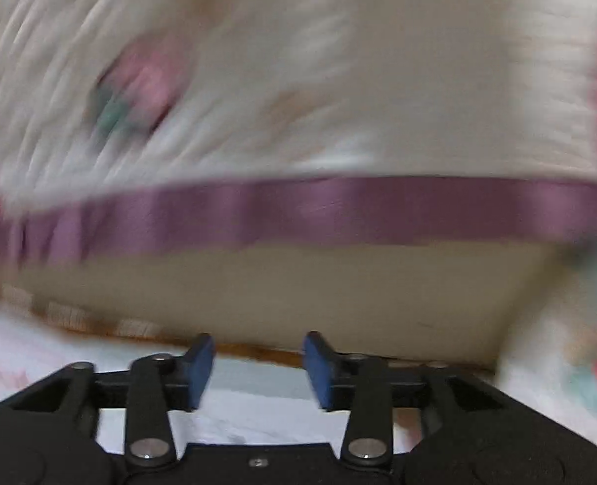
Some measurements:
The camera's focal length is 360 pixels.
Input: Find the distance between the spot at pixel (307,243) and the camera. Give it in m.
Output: 0.251m
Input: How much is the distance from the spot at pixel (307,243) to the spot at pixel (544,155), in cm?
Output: 19.1cm
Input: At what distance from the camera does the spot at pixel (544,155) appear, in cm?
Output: 22.2cm
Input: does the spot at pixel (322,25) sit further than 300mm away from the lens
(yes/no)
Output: no
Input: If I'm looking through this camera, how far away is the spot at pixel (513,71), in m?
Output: 0.214m
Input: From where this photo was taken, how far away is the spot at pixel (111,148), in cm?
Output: 23.1cm
